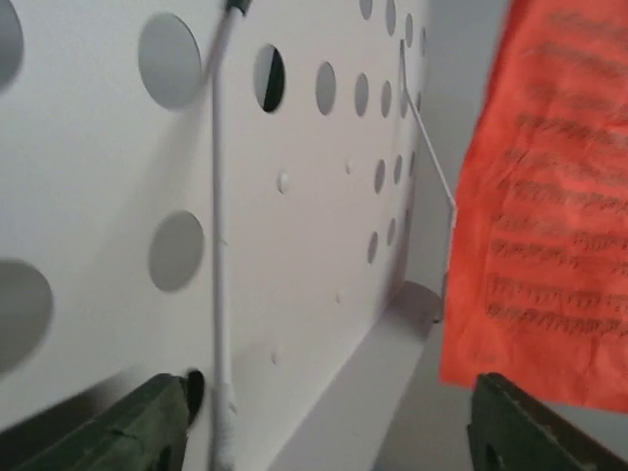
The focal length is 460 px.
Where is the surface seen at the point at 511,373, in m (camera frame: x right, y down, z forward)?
(0.123, 0.086, 0.280)

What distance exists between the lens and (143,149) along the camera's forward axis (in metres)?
0.09

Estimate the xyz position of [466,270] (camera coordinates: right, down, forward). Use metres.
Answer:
(0.103, 0.023, 0.304)

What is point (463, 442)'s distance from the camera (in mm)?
765

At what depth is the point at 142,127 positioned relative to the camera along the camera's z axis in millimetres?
91

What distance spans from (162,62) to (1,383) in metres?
0.07

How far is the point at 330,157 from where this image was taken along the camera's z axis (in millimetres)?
183

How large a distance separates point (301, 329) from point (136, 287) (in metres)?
0.09

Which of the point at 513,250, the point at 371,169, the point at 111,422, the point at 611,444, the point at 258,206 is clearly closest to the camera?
the point at 111,422

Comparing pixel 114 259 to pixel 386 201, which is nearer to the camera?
pixel 114 259

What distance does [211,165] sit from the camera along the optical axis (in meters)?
0.11

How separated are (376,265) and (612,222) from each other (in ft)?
0.57

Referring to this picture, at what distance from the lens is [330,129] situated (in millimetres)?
180

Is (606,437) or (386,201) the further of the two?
(606,437)

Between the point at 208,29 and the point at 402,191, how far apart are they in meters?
0.22

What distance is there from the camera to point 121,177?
0.286ft

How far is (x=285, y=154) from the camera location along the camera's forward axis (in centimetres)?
14.8
